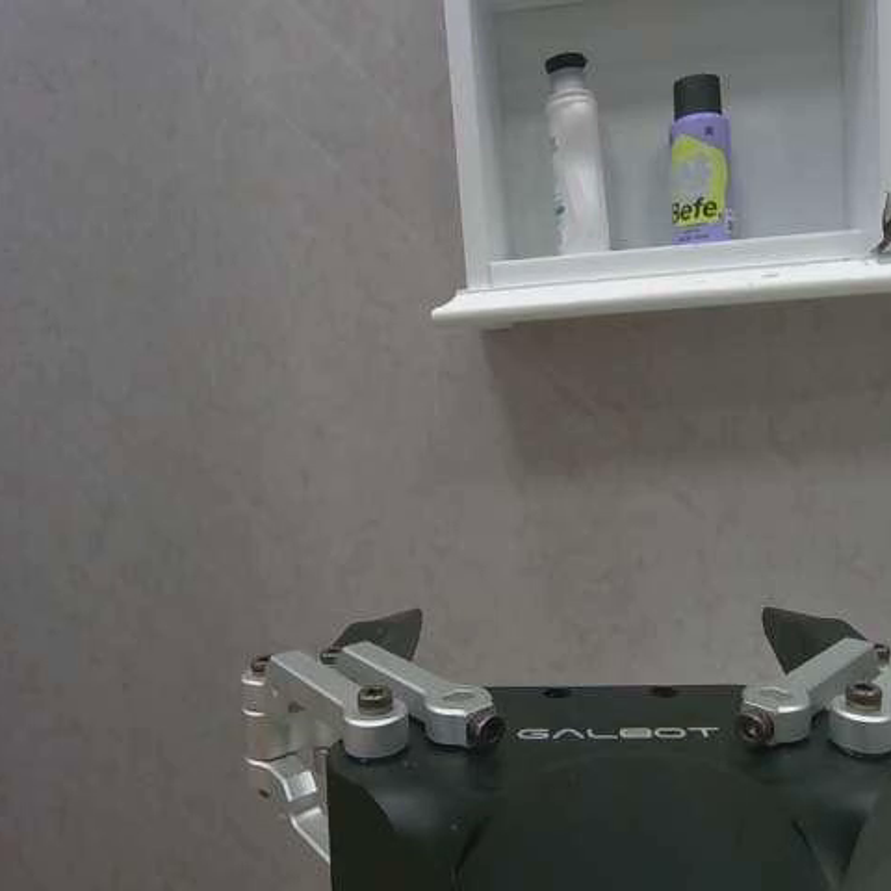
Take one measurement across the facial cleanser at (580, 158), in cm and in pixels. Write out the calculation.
True span ≈ 3.7 cm
Edge pixels: (552, 161), (602, 157)
Span in pixels = √((602 − 552)² + (161 − 157)²) = 50 px
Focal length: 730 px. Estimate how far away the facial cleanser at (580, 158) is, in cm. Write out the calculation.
Depth = focal length × true span / span in pixels = 730 × 3.7 / 50 = 54.0 cm
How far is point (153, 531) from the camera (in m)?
0.690
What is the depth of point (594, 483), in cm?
62.7
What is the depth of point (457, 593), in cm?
65.9
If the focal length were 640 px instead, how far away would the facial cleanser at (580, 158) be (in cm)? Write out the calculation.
Depth = focal length × true span / span in pixels = 640 × 3.7 / 50 = 47.4 cm
